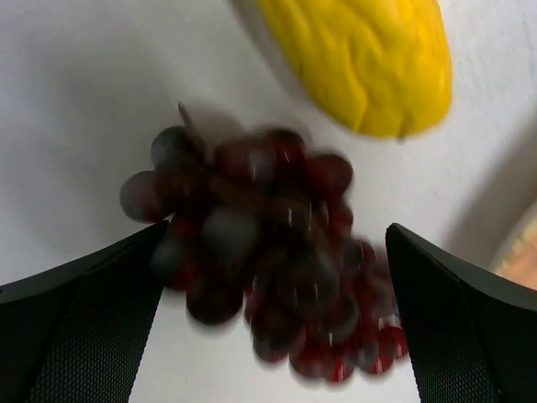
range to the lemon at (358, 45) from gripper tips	0.086 m
